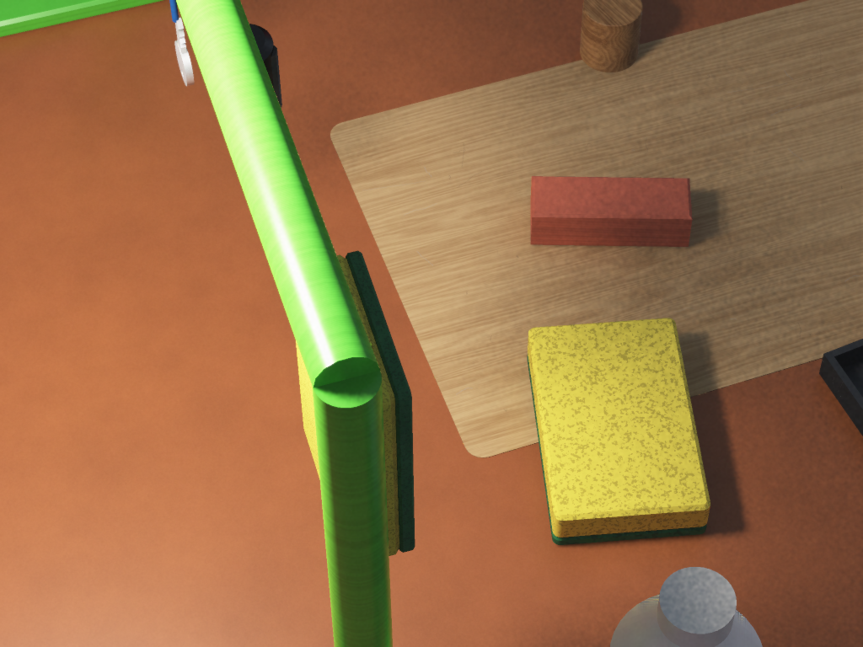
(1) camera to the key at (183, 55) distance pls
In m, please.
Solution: 1.000
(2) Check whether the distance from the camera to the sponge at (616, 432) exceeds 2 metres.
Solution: no
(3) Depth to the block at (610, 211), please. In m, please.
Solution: 1.133
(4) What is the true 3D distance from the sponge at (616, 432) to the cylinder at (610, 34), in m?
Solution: 0.264
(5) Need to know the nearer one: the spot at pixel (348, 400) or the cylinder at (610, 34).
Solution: spot at pixel (348, 400)
